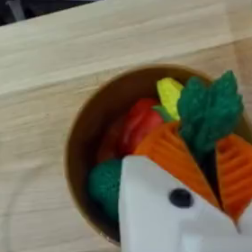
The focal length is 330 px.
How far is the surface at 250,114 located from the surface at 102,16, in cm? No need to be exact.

approx. 19 cm

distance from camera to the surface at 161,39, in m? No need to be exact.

approx. 0.36 m

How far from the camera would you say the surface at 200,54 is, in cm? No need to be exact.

approx. 35 cm

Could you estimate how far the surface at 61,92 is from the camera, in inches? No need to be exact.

approx. 14 in

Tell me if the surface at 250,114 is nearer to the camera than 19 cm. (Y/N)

N

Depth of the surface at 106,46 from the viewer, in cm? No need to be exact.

approx. 37 cm

